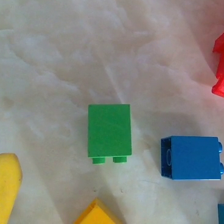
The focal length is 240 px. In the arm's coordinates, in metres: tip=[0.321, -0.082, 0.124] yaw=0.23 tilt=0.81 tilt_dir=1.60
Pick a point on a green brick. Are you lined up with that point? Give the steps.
Green brick: at (109, 129)
Spot straight below the gripper: (111, 164)
Error right in the picture ≈ -0.004 m
Error up in the picture ≈ 0.025 m
Picture right, in the arm's axes = (cos(yaw), sin(yaw)) = (cos(0.23), sin(0.23)) = (0.974, 0.228)
Picture up, in the arm's axes = (-sin(yaw), cos(yaw)) = (-0.228, 0.974)
Move = error right × picture right + error up × picture up = -0.004 × (0.974, 0.228) + 0.025 × (-0.228, 0.974) = (-0.010, 0.023) m
New position = tip + move = (0.321, -0.082) + (-0.010, 0.023) = (0.311, -0.059) m
Length of the move = √((-0.010)² + 0.023²) = 0.025 m
Lined up (within 0.02 m)? 0.025 ≥ 0.02, so no
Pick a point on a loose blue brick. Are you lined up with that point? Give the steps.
Loose blue brick: at (191, 157)
Spot straight below the gripper: (111, 164)
Error right in the picture ≈ 0.058 m
Error up in the picture ≈ 0.005 m
Picture right, in the arm's axes = (cos(yaw), sin(yaw)) = (cos(0.23), sin(0.23)) = (0.974, 0.228)
Picture up, in the arm's axes = (-sin(yaw), cos(yaw)) = (-0.228, 0.974)
Move = error right × picture right + error up × picture up = 0.058 × (0.974, 0.228) + 0.005 × (-0.228, 0.974) = (0.055, 0.018) m
New position = tip + move = (0.321, -0.082) + (0.055, 0.018) = (0.376, -0.064) m
Length of the move = √(0.055² + 0.018²) = 0.058 m
Lined up (within 0.02 m)? 0.058 ≥ 0.02, so no
